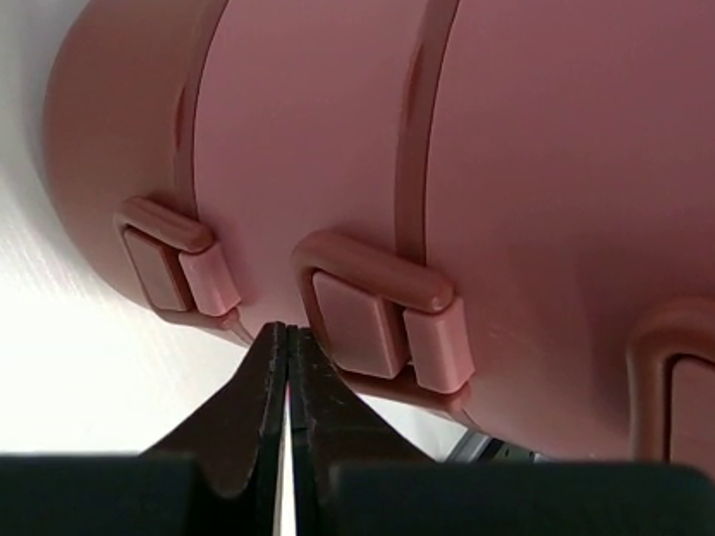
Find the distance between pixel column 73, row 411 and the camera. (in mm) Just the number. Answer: 255
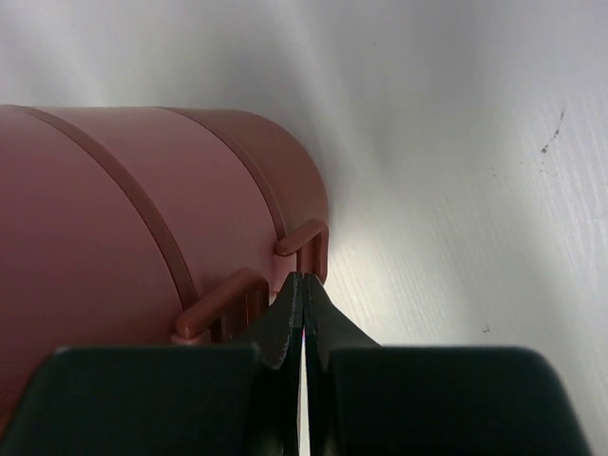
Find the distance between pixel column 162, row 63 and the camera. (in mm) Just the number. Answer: 279
